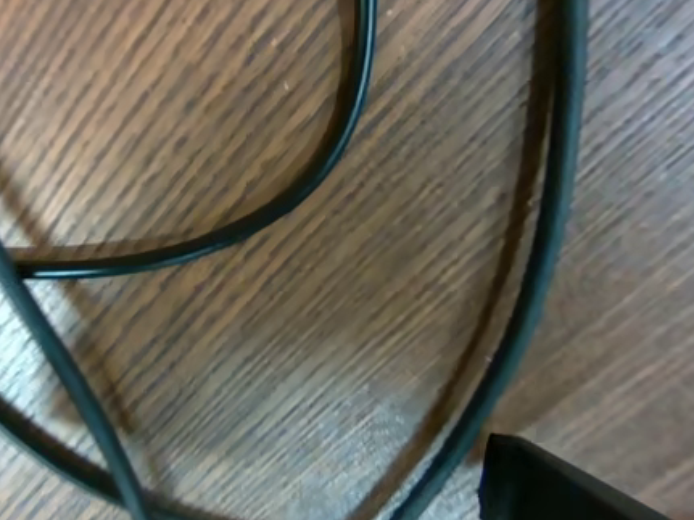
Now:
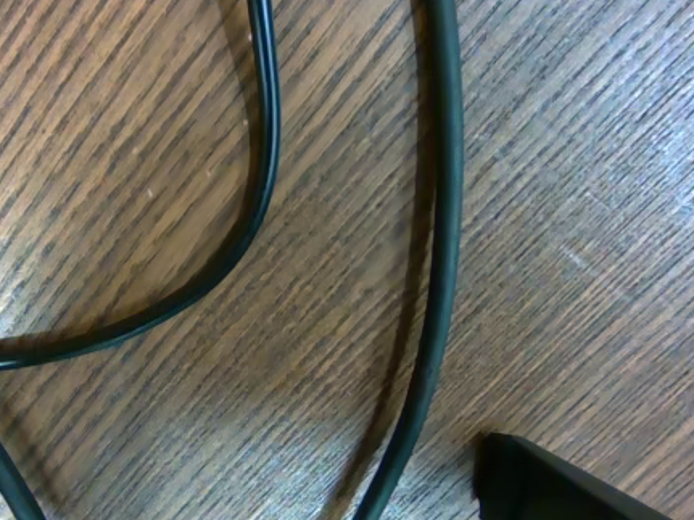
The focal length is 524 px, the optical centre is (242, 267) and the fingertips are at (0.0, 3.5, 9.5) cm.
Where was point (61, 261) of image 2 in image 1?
[193, 155]
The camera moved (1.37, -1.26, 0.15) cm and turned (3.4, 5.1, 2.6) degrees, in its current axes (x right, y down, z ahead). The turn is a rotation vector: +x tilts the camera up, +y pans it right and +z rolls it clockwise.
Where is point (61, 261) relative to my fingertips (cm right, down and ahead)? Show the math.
Match in image 1: (193, 155)
Lens distortion: small
Corrected for the turn = (193, 155) rotated by (-3.4, -5.1, -2.6) degrees = (142, 189)
Parallax in x = 142 - 61 = 81 px
Pixels from centre = 142 - 242 = -100 px
Depth = (focal length * move right - pixels from centre * move ahead) / parallax = (524 * 1.37 - (-100) * 0.15) / 81 = (717.88 - (-15)) / 81 = 732.88 / 81 = 9.0 cm
Right of the camera = (x - centre x) * depth / focal length = (61 - 242) * 9.0 / 524 = -3.1 cm
Down from the camera = (y - centre y) * depth / focal length = (261 - 267) * 9.0 / 524 = -0.1 cm
From the fingertips = (right, down, depth) - fingertips = (-3.1, -0.1, 9.0) - (0.0, 3.5, 9.5) = (-3.1, -3.6, -0.5) cm
Between the fingers? no
